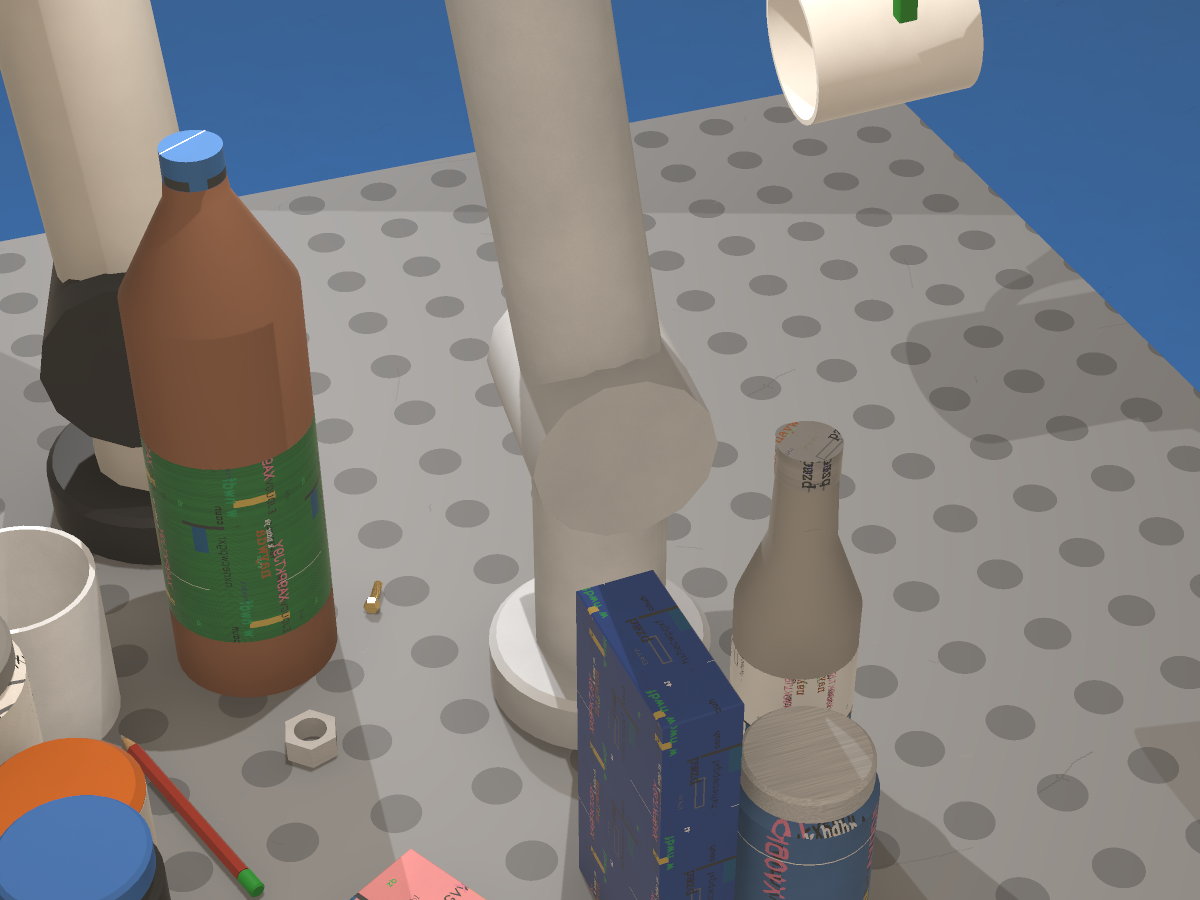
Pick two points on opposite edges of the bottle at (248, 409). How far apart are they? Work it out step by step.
Physical size ~ 8.5 cm
Endpoints: (139, 427), (312, 399)
Apparent size = sqrt((312 - 139)**2 + (427 - 399)**2) = 175 px
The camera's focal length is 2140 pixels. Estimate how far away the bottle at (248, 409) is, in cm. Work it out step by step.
Depth = focal length * physical size / apparent size = 2140 * 8.5 / 175 = 103.9 cm
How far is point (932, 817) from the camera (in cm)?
107.8
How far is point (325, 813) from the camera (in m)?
1.08
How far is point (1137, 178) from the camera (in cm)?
315.5
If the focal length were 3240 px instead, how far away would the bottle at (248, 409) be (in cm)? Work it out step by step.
Depth = focal length * physical size / apparent size = 3240 * 8.5 / 175 = 157.4 cm
